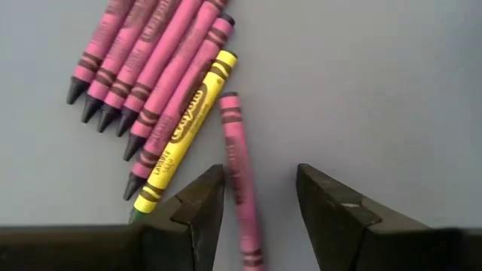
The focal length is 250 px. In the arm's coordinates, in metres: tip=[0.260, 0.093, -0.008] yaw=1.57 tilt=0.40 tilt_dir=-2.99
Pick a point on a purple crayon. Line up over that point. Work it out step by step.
Purple crayon: at (239, 161)
Going straight down, the gripper lands at: (263, 176)
Error right in the image ≈ -0.010 m
Error up in the image ≈ 0.007 m
Image right, in the arm's axes = (cos(yaw), sin(yaw)) = (cos(1.57), sin(1.57)) = (0.001, 1.000)
Image up, in the arm's axes = (-sin(yaw), cos(yaw)) = (-1.000, 0.001)
Move = error right * image right + error up * image up = -0.010 * (0.001, 1.000) + 0.007 * (-1.000, 0.001) = (-0.007, -0.010) m
Goal = tip + move = (0.260, 0.093) + (-0.007, -0.010) = (0.253, 0.083) m
Length of the move = sqrt((-0.007)^2 + (-0.010)^2) = 0.012 m
Lined up to begin with (within 0.02 m)? 0.012 < 0.02, so yes
